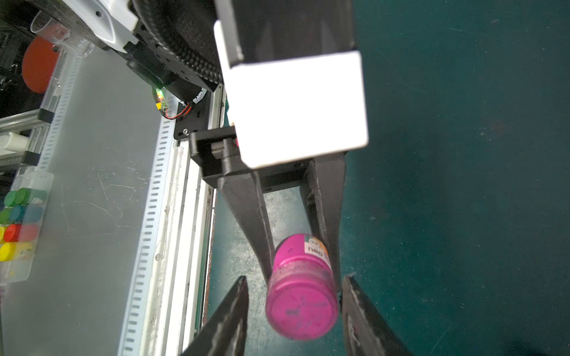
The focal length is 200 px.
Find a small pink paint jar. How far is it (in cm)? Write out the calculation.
Position in the image: (301, 304)
Edge pixels: (267, 287), (335, 287)
Size in pixels = 335 - 267 = 68 px
Actual size ≈ 3.0 cm
Distance = focal length · actual size / size in pixels = 200 · 3.0 / 68 = 8.8 cm
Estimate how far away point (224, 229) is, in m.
0.333
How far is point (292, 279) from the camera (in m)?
0.086
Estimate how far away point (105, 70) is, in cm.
54.5
